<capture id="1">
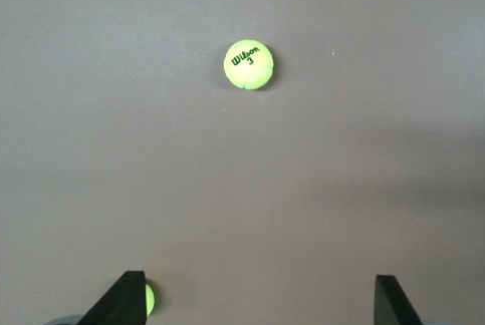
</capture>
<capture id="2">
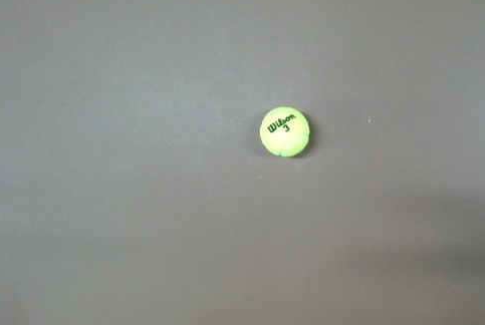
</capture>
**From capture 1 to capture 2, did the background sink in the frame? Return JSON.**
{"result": "yes"}

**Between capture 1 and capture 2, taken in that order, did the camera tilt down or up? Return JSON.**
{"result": "up"}

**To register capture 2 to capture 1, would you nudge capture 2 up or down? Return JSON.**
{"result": "up"}

